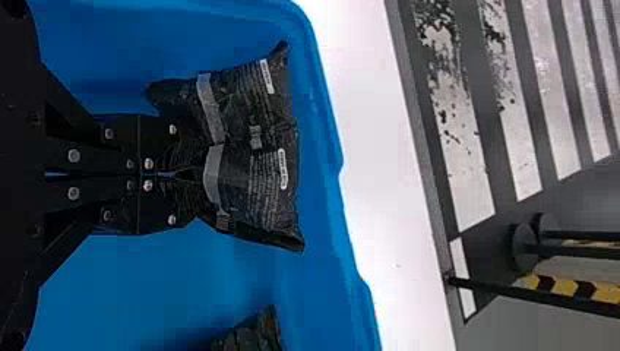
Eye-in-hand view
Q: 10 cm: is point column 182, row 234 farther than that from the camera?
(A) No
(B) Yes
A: B
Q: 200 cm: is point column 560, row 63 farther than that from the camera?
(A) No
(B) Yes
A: B
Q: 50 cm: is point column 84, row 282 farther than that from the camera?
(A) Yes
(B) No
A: B
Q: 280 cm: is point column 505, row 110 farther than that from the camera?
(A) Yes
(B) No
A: B
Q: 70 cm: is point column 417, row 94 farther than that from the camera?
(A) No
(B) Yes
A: B
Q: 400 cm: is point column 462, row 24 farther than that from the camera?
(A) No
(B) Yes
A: A
